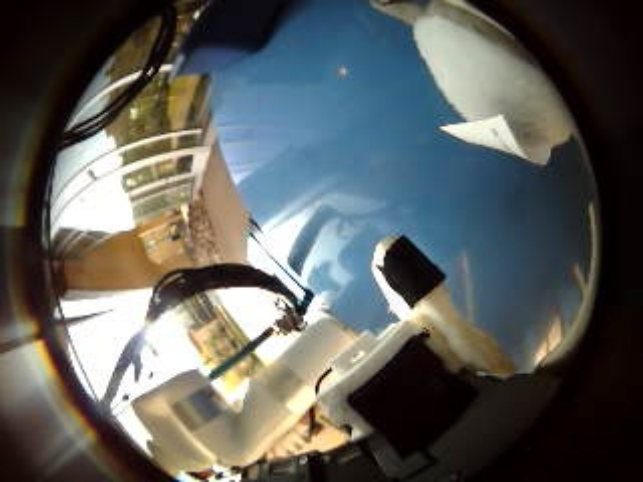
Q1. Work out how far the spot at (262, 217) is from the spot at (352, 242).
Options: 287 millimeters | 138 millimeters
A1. 138 millimeters

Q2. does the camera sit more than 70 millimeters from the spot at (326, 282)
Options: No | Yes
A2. Yes

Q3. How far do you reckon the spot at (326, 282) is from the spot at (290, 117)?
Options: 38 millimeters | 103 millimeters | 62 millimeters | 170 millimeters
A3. 170 millimeters

